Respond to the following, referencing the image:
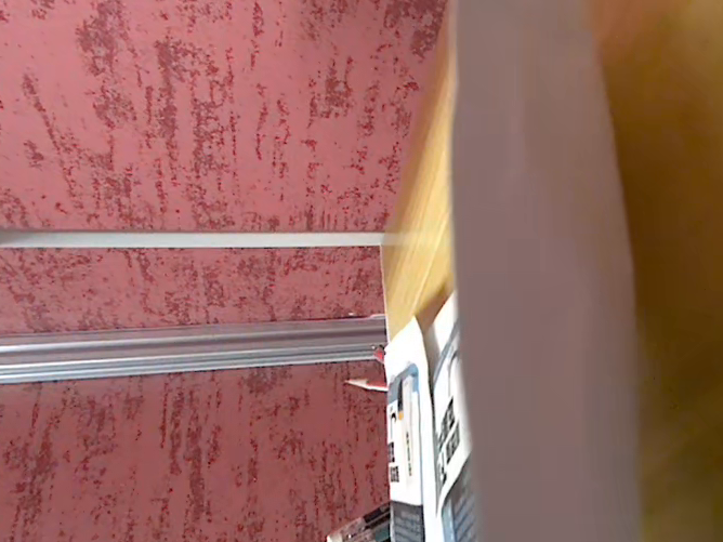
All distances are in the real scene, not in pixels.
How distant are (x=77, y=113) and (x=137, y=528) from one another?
1.263 feet

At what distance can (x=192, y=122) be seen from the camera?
591 mm

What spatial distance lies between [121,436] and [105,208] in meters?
0.25

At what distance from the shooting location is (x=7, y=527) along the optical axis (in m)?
0.78

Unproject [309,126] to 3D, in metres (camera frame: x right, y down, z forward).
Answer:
(-0.035, -0.109, 0.601)

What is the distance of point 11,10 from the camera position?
50.0 cm

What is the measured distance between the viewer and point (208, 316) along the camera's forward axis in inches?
33.09

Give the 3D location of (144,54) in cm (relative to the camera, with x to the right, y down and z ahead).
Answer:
(-13.5, -13.6, 53.2)

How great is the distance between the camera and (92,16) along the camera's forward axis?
1.659ft

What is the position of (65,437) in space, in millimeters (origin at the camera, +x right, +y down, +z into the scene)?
(-266, 145, 818)

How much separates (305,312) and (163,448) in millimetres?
180

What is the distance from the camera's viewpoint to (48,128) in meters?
0.59

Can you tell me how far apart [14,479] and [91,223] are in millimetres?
257

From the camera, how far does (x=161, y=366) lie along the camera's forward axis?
84.9 cm

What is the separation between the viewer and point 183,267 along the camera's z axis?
755 mm

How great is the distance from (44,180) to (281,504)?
14.33 inches

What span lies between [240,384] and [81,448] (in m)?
0.15

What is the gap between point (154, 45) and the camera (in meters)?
0.53
